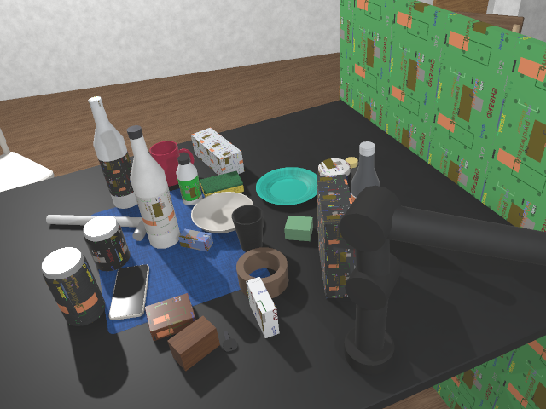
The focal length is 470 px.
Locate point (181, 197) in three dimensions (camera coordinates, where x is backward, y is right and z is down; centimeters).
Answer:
(-128.4, -25.1, -2.0)

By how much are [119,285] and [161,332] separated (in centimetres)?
18.3

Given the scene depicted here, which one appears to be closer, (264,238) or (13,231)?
(264,238)

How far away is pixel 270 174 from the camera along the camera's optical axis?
131.2 centimetres

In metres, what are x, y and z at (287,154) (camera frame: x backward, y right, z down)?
(-1.416, 0.044, -0.149)

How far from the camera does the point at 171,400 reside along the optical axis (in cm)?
80.4

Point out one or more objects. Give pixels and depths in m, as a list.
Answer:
- bottle (152, 193): 1.026 m
- sponge (222, 183): 1.269 m
- phone (130, 292): 1.002 m
- box (217, 152): 1.325 m

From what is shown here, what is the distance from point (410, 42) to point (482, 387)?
997 mm

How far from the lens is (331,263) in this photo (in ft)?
2.95

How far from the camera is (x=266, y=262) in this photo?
1029mm

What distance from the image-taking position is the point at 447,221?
0.67 metres

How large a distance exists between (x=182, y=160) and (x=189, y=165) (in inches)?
1.01

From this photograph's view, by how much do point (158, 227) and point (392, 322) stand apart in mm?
547

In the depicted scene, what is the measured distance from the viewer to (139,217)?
1184 mm

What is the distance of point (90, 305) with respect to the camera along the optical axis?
0.93 meters

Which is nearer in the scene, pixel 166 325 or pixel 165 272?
pixel 166 325

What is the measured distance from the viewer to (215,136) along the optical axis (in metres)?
1.40

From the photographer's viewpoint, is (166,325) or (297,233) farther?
(297,233)
